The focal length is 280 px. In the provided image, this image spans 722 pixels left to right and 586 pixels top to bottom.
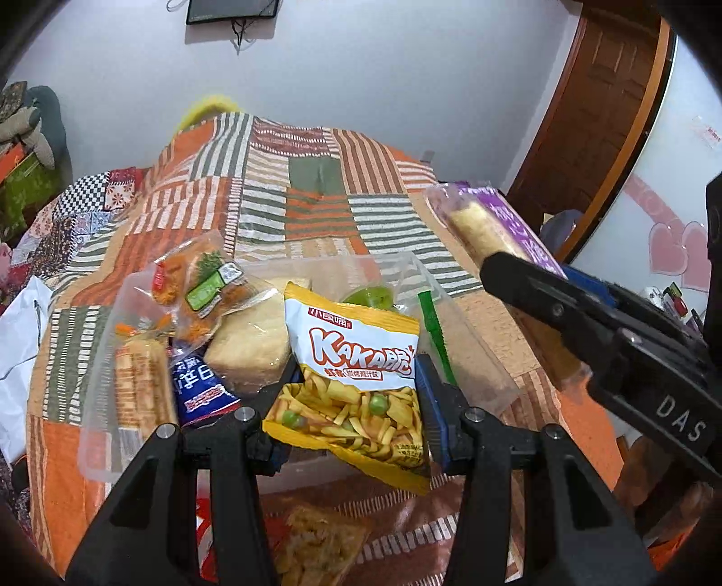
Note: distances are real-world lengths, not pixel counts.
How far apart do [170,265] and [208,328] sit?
2.18 inches

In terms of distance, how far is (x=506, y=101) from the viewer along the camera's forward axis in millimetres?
1363

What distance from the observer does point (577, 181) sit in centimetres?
132.4

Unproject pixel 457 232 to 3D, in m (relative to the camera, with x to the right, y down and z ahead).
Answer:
(0.044, -0.027, 0.122)

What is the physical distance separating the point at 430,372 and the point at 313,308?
0.174 ft

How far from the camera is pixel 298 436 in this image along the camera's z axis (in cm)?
7.5

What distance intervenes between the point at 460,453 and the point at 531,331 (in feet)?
0.210

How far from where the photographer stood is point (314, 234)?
42.1cm

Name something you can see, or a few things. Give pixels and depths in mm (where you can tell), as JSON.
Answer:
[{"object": "clear plastic box", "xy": [474, 347]}, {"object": "cracker pack", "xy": [140, 383], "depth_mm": 111}, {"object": "bread pack", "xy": [253, 343], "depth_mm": 146}, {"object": "blue packet", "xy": [203, 383], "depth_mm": 143}]

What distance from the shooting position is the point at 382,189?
51.9 centimetres

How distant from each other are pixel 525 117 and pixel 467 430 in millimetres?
2285

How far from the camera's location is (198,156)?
40.1 cm

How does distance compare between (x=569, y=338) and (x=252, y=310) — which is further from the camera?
(x=252, y=310)

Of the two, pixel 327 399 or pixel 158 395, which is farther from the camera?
pixel 158 395

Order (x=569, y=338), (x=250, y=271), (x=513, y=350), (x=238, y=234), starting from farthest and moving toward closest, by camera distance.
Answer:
1. (x=238, y=234)
2. (x=513, y=350)
3. (x=250, y=271)
4. (x=569, y=338)

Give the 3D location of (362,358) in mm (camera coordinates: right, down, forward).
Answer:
(0, 26, 104)

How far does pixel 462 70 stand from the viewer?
114.4 centimetres

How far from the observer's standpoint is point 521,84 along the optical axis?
4.128 ft
